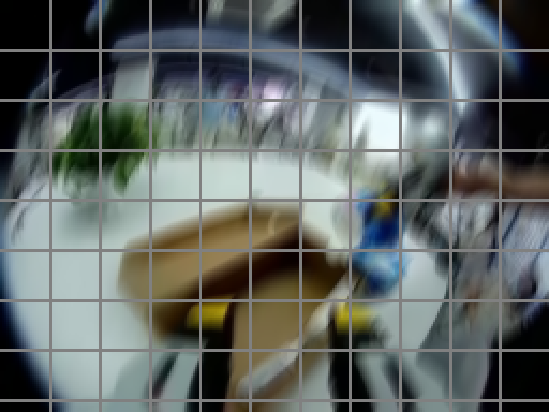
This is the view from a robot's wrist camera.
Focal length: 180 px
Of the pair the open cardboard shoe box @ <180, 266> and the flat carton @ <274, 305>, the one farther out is the flat carton.
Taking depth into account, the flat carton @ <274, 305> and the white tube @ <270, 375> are 0.128 m apart.
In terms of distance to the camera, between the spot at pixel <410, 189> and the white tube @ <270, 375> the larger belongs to the spot at pixel <410, 189>.
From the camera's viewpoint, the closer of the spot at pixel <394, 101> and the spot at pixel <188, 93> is the spot at pixel <394, 101>.
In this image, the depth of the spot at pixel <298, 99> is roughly 2.862 m.
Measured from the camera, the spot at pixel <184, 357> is 0.044 m away.
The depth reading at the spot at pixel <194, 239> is 0.322 m.
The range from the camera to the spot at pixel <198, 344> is 0.054 m.
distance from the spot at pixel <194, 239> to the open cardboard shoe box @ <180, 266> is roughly 0.096 m
